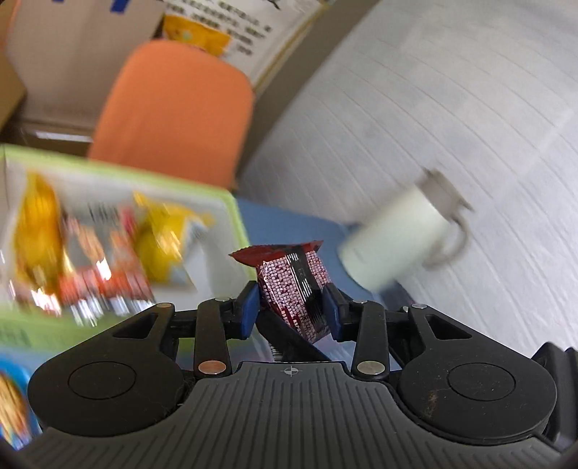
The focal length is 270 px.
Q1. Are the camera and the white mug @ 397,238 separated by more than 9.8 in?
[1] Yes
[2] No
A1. [1]

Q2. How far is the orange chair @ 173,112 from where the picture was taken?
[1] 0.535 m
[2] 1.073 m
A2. [1]

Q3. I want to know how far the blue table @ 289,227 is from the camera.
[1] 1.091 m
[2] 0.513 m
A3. [2]

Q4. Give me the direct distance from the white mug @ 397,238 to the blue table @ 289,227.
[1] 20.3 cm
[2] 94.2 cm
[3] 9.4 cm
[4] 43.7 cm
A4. [1]

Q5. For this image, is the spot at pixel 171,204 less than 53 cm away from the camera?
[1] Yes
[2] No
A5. [1]

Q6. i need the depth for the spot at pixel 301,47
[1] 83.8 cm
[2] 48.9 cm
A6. [1]

